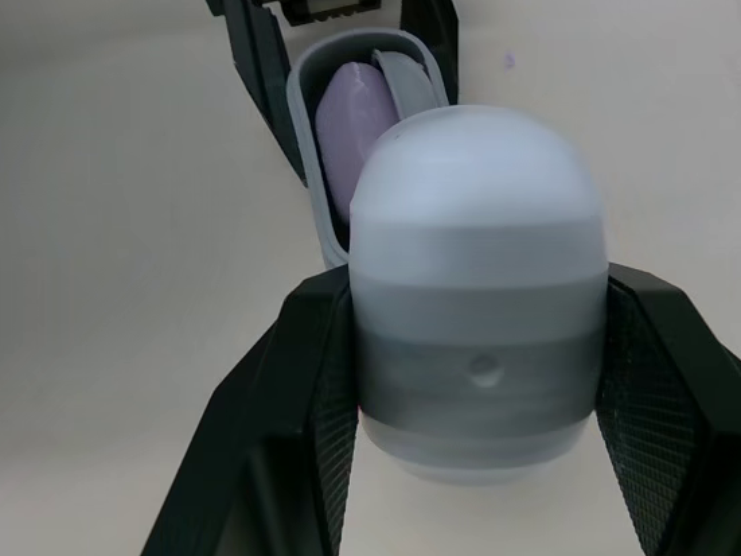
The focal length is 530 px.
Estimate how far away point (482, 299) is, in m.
0.07
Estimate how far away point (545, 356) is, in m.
0.08
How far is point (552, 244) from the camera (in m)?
0.08
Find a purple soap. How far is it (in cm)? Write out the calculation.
Location: (357, 112)
Opposite edges: (325, 179), (378, 71)
Size in the image = √((378 - 325)² + (179 - 71)²) = 120 px
Physical size ≈ 3.5 cm
Depth = focal length · physical size / size in the image = 530 · 3.5 / 120 = 15.5 cm
